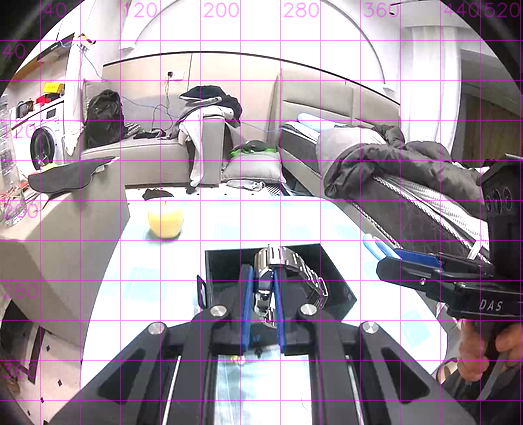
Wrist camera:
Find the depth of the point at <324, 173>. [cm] approximately 92.5 cm
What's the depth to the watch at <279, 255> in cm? approximately 12.0 cm
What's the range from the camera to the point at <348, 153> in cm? approximately 82.8 cm
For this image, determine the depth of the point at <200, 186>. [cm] approximately 141.0 cm
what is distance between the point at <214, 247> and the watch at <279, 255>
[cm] approximately 27.3 cm
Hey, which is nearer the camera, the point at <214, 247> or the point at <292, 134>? the point at <214, 247>
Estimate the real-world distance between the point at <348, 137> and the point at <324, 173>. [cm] approximately 24.5 cm
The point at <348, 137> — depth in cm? approximately 90.8 cm
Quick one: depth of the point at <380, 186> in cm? approximately 70.8 cm
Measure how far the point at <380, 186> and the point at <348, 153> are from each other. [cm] approximately 22.6 cm
